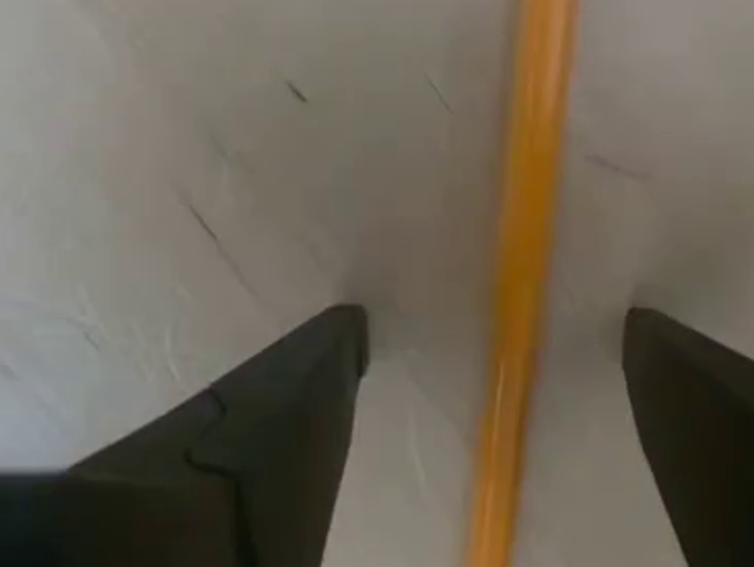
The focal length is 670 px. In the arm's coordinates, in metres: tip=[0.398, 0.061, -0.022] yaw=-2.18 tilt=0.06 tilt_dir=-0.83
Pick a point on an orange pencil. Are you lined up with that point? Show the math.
Orange pencil: pixel (522, 213)
Where the gripper would land: (491, 334)
Gap right in the picture: about 0.003 m
Gap up in the picture: about 0.024 m
Picture right, in the arm's axes = (cos(yaw), sin(yaw)) = (cos(-2.18), sin(-2.18)) = (-0.572, -0.820)
Picture up, in the arm's axes = (-sin(yaw), cos(yaw)) = (0.820, -0.572)
Move = gap right * picture right + gap up * picture up = 0.003 * (-0.572, -0.820) + 0.024 * (0.820, -0.572) = (0.018, -0.016) m
New position = tip + move = (0.398, 0.061) + (0.018, -0.016) = (0.416, 0.045) m
Length of the move = sqrt(0.018^2 + (-0.016)^2) = 0.024 m
Lined up (within 0.02 m)? 0.024 >= 0.02, so no
